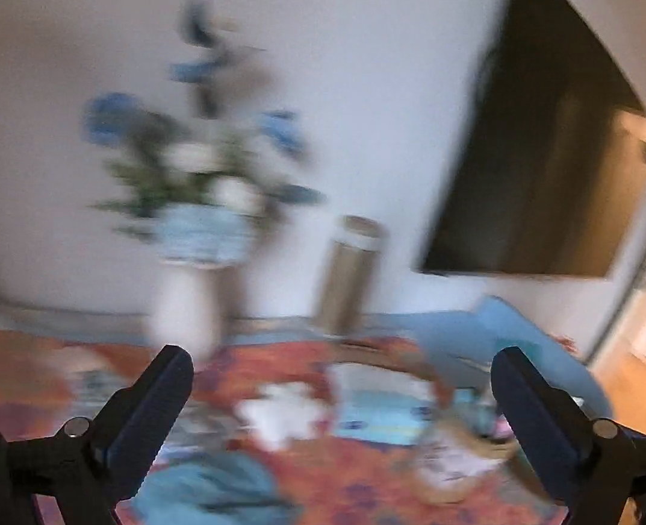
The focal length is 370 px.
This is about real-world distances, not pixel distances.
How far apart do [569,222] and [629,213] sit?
0.454m

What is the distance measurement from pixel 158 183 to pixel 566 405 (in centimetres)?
41.3

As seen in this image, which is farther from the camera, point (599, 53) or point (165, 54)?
point (599, 53)

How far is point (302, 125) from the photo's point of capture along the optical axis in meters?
0.481

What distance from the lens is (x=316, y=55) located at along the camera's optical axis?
0.436 meters

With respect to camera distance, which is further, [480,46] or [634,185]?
[634,185]

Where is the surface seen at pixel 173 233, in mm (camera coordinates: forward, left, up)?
(354, 152, 28)

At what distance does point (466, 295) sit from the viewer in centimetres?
82.5

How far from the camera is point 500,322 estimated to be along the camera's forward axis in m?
0.775

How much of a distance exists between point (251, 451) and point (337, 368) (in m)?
0.158

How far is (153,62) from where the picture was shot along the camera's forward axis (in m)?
0.359

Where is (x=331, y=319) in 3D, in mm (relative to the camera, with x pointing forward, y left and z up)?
(610, -14, -95)

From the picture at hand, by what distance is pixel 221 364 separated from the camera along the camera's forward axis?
1.589 ft

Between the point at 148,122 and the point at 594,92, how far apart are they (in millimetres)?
801

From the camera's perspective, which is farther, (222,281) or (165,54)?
(222,281)

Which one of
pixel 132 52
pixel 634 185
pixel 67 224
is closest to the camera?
pixel 132 52

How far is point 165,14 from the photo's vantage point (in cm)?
33.5

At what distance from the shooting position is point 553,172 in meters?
0.601

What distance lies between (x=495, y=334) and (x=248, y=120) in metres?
0.695

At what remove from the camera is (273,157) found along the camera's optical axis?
0.489 meters

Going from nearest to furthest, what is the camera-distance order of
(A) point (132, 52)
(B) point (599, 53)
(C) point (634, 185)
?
1. (A) point (132, 52)
2. (B) point (599, 53)
3. (C) point (634, 185)

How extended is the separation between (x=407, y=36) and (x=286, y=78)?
0.197m

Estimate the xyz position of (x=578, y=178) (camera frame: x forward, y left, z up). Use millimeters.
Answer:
(650, -555, 177)
